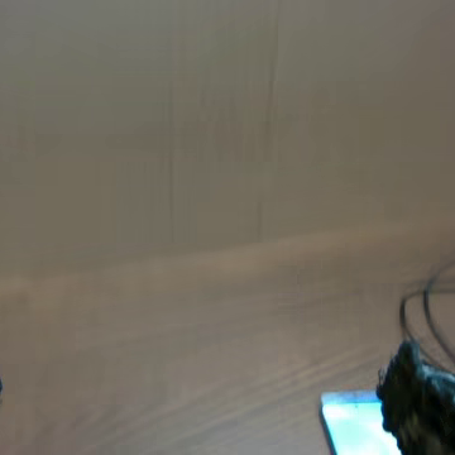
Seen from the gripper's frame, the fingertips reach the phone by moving 15.1 cm to the right, 27.3 cm down and 18.8 cm forward.
